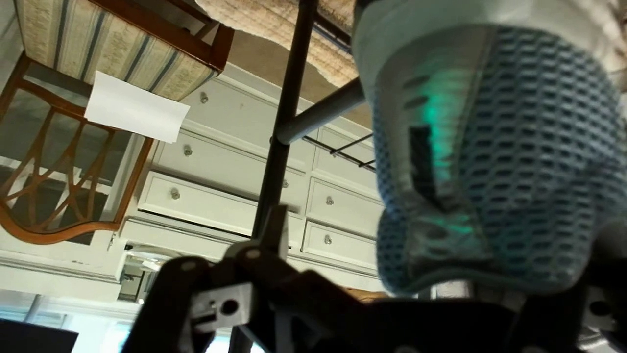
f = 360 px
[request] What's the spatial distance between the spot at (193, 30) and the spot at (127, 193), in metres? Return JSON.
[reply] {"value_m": 0.6}
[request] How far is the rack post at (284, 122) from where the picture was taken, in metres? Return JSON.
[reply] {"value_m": 0.3}
